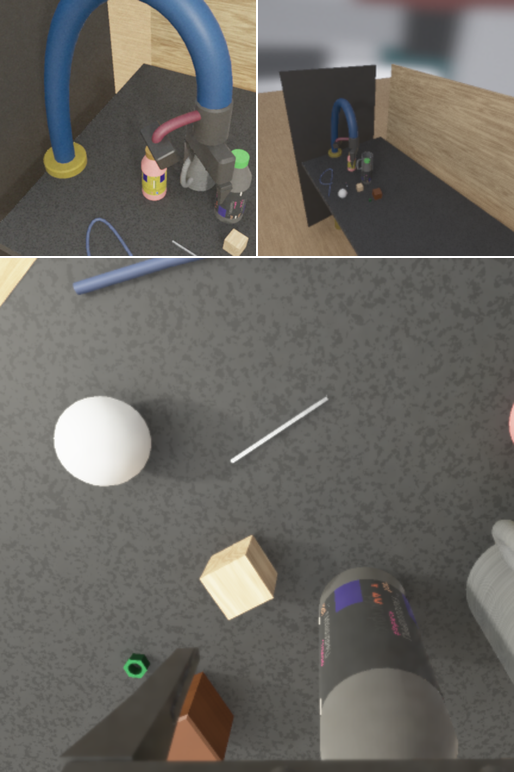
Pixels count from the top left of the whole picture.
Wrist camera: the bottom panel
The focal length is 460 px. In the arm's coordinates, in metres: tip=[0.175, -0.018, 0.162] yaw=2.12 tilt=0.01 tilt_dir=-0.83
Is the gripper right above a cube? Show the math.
Cube: at (239, 577)
Going straight down, the gripper lands at: (338, 497)
Gap right in the picture ≈ -0.053 m
Gap up in the picture ≈ -0.033 m
Picture right, in the arm's axes = (cos(yaw), sin(yaw)) = (cos(2.12), sin(2.12)) = (-0.522, 0.853)
Picture up, in the arm's axes = (-sin(yaw), cos(yaw)) = (-0.853, -0.522)
Move = gap right · picture right + gap up · picture up = -0.053 · (-0.522, 0.853) + (-0.033) · (-0.853, -0.522) = (0.056, -0.028) m
Target = tip + move = (0.175, -0.018) + (0.056, -0.028) = (0.231, -0.046) m
Distance to move = √(0.056² + (-0.028)²) = 0.063 m
Lined up (within 0.02 m)? 0.063 ≥ 0.02, so no
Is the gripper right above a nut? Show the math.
Nut: at (134, 670)
Going straight down, the gripper lands at: (338, 497)
Gap right in the picture ≈ -0.130 m
Gap up in the picture ≈ -0.109 m
Picture right, in the arm's axes = (cos(yaw), sin(yaw)) = (cos(2.12), sin(2.12)) = (-0.522, 0.853)
Picture up, in the arm's axes = (-sin(yaw), cos(yaw)) = (-0.853, -0.522)
Move = gap right · picture right + gap up · picture up = -0.130 · (-0.522, 0.853) + (-0.109) · (-0.853, -0.522) = (0.161, -0.054) m
Target = tip + move = (0.175, -0.018) + (0.161, -0.054) = (0.336, -0.072) m
Distance to move = √(0.161² + (-0.054)²) = 0.170 m
Lined up (within 0.02 m)? 0.170 ≥ 0.02, so no
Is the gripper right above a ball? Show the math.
Ball: at (102, 440)
Going straight down, the gripper lands at: (338, 497)
Gap right in the picture ≈ -0.105 m
Gap up in the picture ≈ 0.042 m
Picture right, in the arm's axes = (cos(yaw), sin(yaw)) = (cos(2.12), sin(2.12)) = (-0.522, 0.853)
Picture up, in the arm's axes = (-sin(yaw), cos(yaw)) = (-0.853, -0.522)
Move = gap right · picture right + gap up · picture up = -0.105 · (-0.522, 0.853) + 0.042 · (-0.853, -0.522) = (0.019, -0.111) m
Target = tip + move = (0.175, -0.018) + (0.019, -0.111) = (0.194, -0.129) m
Distance to move = √(0.019² + (-0.111)²) = 0.113 m
Lined up (within 0.02 m)? 0.113 ≥ 0.02, so no
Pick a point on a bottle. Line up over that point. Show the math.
Bottle: at (377, 675)
Going straight down, the gripper lands at: (338, 497)
Gap right in the picture ≈ 0.010 m
Gap up in the picture ≈ -0.043 m
Picture right, in the arm's axes = (cos(yaw), sin(yaw)) = (cos(2.12), sin(2.12)) = (-0.522, 0.853)
Picture up, in the arm's axes = (-sin(yaw), cos(yaw)) = (-0.853, -0.522)
Move = gap right · picture right + gap up · picture up = 0.010 · (-0.522, 0.853) + (-0.043) · (-0.853, -0.522) = (0.031, 0.031) m
Target = tip + move = (0.175, -0.018) + (0.031, 0.031) = (0.206, 0.013) m
Distance to move = √(0.031² + 0.031²) = 0.044 m
Lined up before the move (within 0.02 m)? 0.044 ≥ 0.02, so no
